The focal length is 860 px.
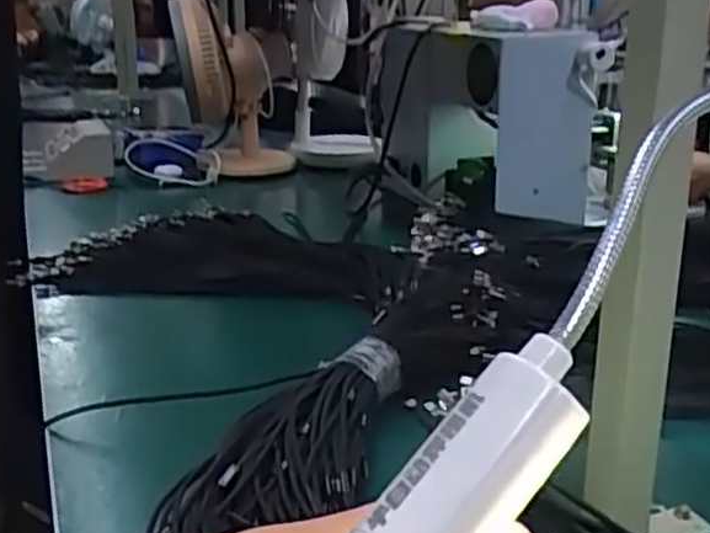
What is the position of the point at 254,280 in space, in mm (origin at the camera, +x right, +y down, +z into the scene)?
(-129, 17, 1098)

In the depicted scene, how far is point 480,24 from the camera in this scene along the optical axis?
50.26 inches

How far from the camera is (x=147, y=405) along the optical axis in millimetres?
716

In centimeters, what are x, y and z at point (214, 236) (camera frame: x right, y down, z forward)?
(-20.2, -4.3, 123.9)

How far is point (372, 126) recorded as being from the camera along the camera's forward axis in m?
1.833

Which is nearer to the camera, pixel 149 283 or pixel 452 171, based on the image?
pixel 149 283

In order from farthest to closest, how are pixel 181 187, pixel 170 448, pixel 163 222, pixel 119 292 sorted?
pixel 181 187 → pixel 163 222 → pixel 119 292 → pixel 170 448

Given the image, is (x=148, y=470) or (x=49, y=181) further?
(x=49, y=181)

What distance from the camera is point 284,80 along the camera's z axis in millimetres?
2466

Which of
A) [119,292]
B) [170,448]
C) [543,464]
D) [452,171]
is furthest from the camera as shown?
[452,171]

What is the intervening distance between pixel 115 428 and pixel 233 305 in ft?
1.100

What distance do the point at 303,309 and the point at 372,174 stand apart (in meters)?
0.688

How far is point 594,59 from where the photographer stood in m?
1.127

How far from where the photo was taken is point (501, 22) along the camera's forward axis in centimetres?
126.9

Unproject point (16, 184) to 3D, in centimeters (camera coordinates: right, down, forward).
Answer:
(-52.3, -12.7, 132.6)

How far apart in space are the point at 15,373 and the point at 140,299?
0.999 feet

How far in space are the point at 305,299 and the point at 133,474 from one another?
370mm

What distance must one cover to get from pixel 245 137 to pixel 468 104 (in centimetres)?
85.2

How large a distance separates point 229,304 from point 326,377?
37.8 centimetres

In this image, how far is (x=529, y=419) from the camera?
0.165 metres

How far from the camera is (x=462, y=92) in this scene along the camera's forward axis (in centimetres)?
129.7

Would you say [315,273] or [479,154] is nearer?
[315,273]

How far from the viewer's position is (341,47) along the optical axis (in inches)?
71.68
